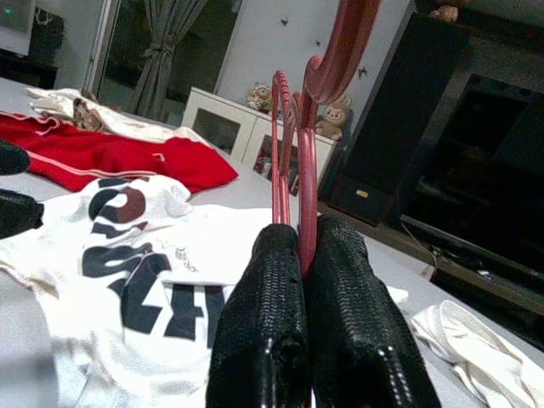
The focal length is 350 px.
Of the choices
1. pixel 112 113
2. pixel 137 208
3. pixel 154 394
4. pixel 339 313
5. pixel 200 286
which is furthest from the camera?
pixel 112 113

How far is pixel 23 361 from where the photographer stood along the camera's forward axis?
0.220 metres

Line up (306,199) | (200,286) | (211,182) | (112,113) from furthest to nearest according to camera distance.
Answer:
(112,113), (211,182), (200,286), (306,199)

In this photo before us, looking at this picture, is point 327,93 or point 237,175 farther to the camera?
point 237,175

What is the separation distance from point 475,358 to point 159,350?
0.372 meters

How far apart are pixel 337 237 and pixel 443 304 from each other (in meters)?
0.487

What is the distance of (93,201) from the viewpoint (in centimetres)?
44.1

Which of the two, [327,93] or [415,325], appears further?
[415,325]

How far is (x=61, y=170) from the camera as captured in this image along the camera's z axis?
0.511m

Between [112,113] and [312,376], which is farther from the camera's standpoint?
[112,113]

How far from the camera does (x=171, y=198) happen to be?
50.7 cm

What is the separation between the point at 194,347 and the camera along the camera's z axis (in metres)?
0.283

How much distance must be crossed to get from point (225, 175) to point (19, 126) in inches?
17.20

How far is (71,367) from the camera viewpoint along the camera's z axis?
0.726 feet

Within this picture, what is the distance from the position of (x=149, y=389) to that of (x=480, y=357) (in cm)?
39.0

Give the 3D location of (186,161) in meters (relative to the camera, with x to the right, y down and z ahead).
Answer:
(-0.207, -0.093, 0.837)

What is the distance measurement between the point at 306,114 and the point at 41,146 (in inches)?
25.51

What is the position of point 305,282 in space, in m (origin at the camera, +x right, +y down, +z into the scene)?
(0.008, 0.019, 0.078)

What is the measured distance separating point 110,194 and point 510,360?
1.779ft

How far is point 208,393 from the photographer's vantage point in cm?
5.6

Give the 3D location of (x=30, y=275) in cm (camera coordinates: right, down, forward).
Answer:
(-20.2, 6.3, 28.9)

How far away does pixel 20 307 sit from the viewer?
260 mm

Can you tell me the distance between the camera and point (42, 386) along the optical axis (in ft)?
0.683
